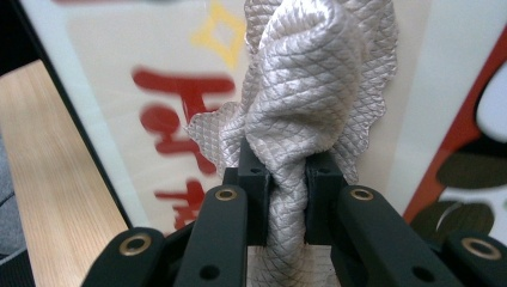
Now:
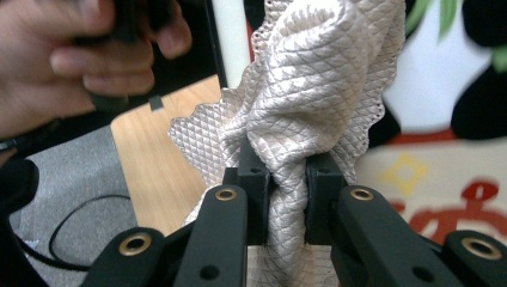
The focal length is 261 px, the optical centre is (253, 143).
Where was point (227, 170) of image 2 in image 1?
on the gripper
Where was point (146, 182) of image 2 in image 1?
[31, 147]
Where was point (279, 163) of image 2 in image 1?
moved
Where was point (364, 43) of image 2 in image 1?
moved
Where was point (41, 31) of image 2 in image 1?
out of view
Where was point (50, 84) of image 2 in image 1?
out of view
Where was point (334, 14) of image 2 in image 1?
moved
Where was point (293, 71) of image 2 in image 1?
moved
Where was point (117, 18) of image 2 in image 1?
out of view
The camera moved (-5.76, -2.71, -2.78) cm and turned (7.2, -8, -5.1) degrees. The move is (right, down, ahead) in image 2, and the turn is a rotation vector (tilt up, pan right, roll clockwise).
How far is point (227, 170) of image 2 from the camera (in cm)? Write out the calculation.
In image 1: it moves with the camera, so can't triangulate
Estimated depth ≈ 8.9 cm
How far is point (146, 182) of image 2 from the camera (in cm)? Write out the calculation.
In image 1: (31, 147)
Lens distortion: small
Corrected for the turn = (31, 147) rotated by (-7.2, 8, 5.1) degrees = (86, 162)
Shift in x = 86 - 146 = -60 px
Pixels from centre = 86 - 253 = -167 px
Depth = (focal length × move right - pixels from centre × move ahead) / shift = (261 × (-5.76) - (-167) × (-2.78)) / (-60) = (-1503.36 - 464.26) / (-60) = -1967.62 / (-60) = 32.8 cm
